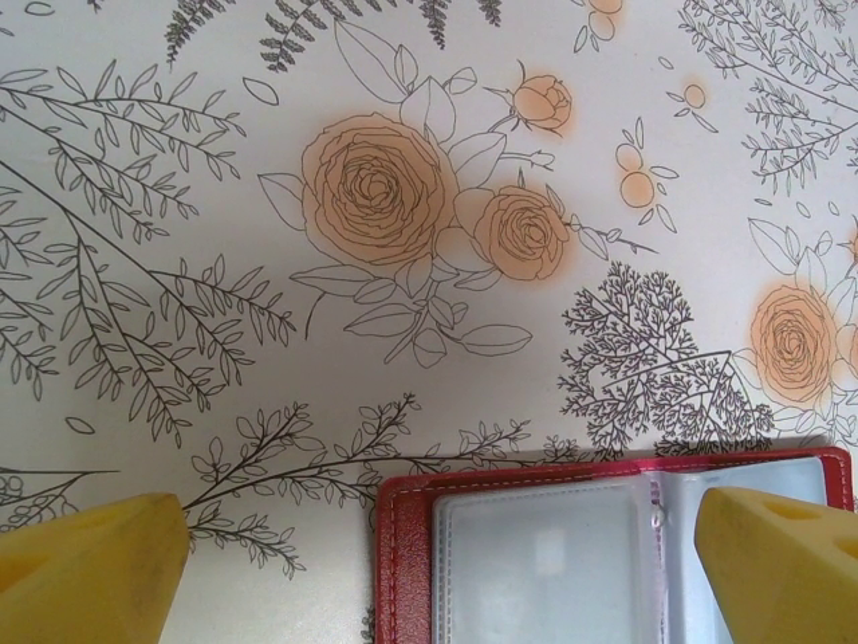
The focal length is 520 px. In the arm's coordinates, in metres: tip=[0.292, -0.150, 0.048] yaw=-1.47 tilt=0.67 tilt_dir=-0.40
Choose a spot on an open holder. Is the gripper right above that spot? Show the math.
Open holder: pixel (602, 552)
Spot straight below the gripper: (397, 486)
Error right in the image ~ 0.060 m
Error up in the image ~ -0.023 m
Image right, in the arm's axes = (cos(yaw), sin(yaw)) = (cos(-1.47), sin(-1.47)) = (0.101, -0.995)
Image up, in the arm's axes = (-sin(yaw), cos(yaw)) = (0.995, 0.101)
Move = error right * image right + error up * image up = 0.060 * (0.101, -0.995) + (-0.023) * (0.995, 0.101) = (-0.017, -0.062) m
Target = tip + move = (0.292, -0.150) + (-0.017, -0.062) = (0.275, -0.212) m
Length of the move = sqrt((-0.017)**2 + (-0.062)**2) = 0.064 m
Lined up (within 0.02 m)? 0.064 >= 0.02, so no
